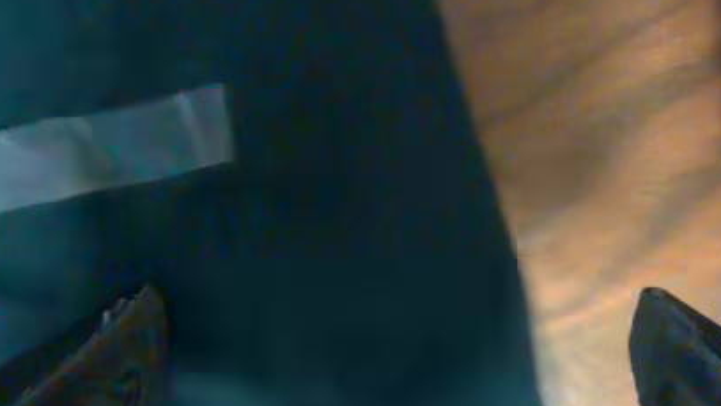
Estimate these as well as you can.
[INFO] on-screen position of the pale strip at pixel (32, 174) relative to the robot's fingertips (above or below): above
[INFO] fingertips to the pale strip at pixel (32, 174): 8.5 centimetres
